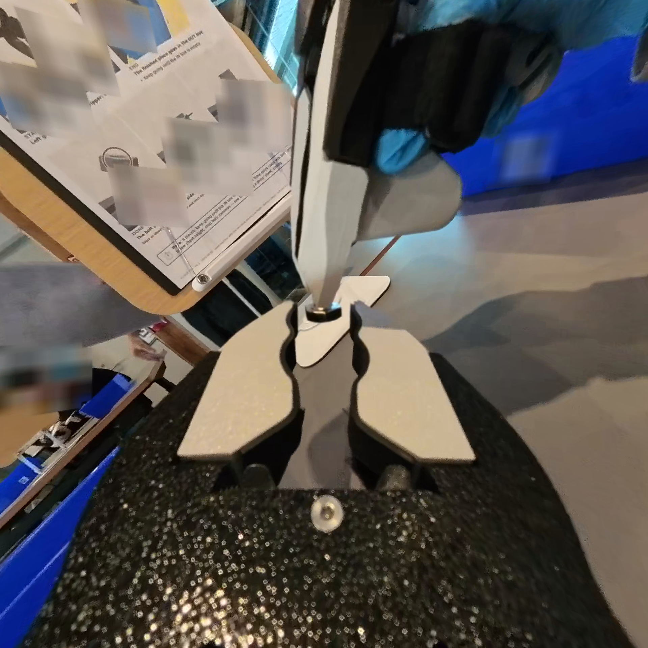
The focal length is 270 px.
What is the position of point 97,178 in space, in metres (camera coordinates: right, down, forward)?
(-0.252, -0.162, 0.302)

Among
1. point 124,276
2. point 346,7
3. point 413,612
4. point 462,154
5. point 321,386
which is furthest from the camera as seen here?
point 462,154

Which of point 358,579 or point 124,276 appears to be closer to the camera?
point 358,579

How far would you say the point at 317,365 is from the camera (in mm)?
329

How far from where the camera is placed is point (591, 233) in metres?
0.201

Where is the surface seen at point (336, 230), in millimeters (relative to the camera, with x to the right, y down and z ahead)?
(4, -33, 95)

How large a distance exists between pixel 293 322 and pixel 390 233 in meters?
0.054

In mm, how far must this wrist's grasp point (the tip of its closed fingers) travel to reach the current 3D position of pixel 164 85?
375

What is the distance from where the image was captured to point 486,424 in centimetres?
7.0

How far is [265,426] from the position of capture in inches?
2.72

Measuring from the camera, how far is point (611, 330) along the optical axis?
0.476 ft

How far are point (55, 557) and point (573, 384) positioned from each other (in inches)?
14.70

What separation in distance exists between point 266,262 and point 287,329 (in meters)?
4.030

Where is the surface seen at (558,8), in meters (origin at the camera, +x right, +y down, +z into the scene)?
(0.075, -0.102, 0.088)

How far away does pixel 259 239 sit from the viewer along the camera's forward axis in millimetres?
366

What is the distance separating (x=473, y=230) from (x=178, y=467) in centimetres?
35.7

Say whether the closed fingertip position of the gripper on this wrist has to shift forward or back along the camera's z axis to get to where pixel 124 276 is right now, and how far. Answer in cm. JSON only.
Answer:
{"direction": "forward", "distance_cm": 17.3}

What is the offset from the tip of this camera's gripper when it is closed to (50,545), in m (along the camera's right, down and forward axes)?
(-0.212, 0.181, 0.067)

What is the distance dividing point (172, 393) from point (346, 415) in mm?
177

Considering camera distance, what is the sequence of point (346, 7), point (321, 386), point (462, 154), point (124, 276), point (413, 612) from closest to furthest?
point (413, 612) → point (346, 7) → point (321, 386) → point (124, 276) → point (462, 154)

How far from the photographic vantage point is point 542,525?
0.170 ft

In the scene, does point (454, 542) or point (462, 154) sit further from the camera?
point (462, 154)

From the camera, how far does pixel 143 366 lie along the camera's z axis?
3391mm

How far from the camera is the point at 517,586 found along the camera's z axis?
0.136 feet

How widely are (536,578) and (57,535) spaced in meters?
0.321

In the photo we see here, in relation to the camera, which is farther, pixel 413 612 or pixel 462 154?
pixel 462 154

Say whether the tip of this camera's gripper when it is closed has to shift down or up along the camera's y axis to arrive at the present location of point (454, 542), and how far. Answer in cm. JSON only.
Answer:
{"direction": "down", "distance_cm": 4.6}
